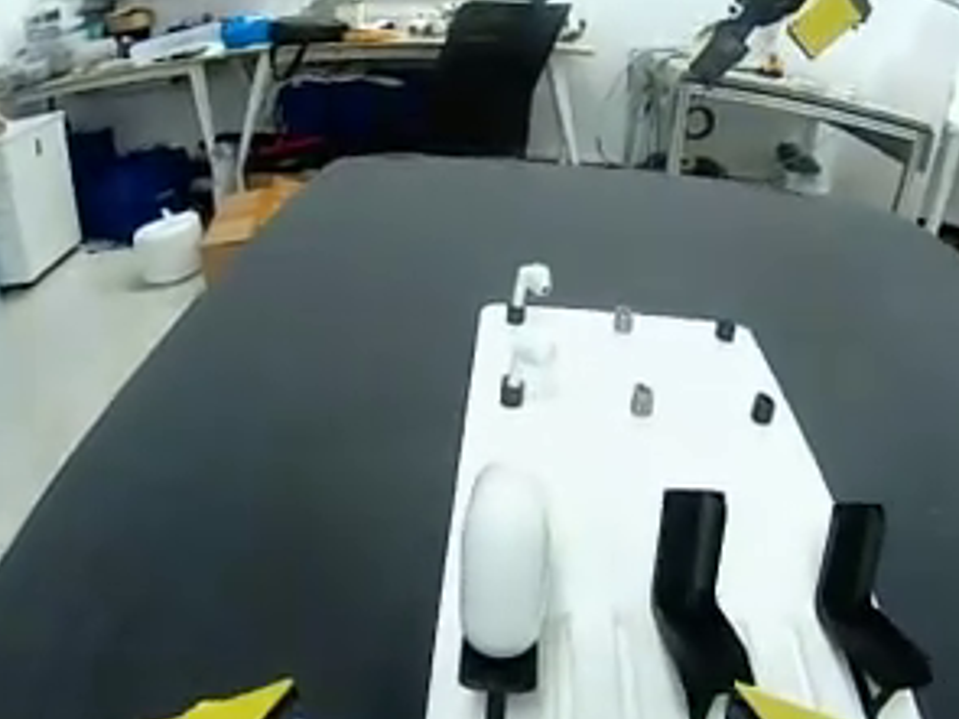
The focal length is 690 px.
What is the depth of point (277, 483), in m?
0.27
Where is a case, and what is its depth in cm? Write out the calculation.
Position in the image: (505, 557)
Opposite edges: (503, 463), (503, 658)
Apparent size = 658 - 463 = 195 px
Actual size ≈ 5.2 cm
Depth = focal length · actual size / apparent size = 690 · 5.2 / 195 = 18.4 cm
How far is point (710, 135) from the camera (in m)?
2.83
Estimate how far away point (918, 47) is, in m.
2.30
